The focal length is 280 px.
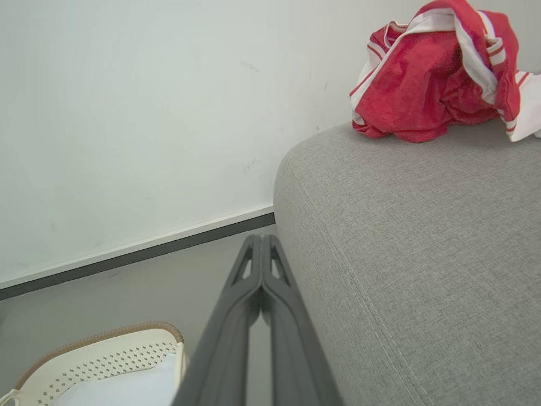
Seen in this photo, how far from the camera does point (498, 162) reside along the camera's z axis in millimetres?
260

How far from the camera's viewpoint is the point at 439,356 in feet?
0.545

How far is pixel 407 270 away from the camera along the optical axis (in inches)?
8.41

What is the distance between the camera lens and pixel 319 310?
0.274 metres

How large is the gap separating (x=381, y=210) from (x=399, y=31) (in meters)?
0.221

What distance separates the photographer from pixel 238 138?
703 mm

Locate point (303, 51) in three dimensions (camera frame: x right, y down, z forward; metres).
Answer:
(0.071, -0.330, 0.627)

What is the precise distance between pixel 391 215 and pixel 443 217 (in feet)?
0.140

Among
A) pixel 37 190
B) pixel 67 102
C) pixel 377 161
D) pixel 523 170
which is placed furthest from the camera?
pixel 37 190

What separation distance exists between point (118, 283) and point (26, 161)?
0.390 metres

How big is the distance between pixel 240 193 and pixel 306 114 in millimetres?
272

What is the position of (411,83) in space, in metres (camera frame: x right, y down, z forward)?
(0.147, -0.124, 0.297)

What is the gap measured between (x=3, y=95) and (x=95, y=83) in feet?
0.647

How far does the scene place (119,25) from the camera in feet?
1.788

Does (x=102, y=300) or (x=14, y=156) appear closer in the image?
(x=14, y=156)

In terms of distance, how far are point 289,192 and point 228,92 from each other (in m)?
0.355

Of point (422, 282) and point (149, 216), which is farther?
point (149, 216)

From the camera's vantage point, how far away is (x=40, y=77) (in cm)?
56.3

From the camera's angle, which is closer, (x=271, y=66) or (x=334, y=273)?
(x=334, y=273)

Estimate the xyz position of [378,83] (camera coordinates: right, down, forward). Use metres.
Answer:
(0.124, -0.137, 0.328)

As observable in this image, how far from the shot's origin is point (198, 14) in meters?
0.560

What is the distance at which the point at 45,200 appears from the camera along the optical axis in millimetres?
696

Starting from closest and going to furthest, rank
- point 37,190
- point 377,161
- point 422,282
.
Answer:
point 422,282 < point 377,161 < point 37,190
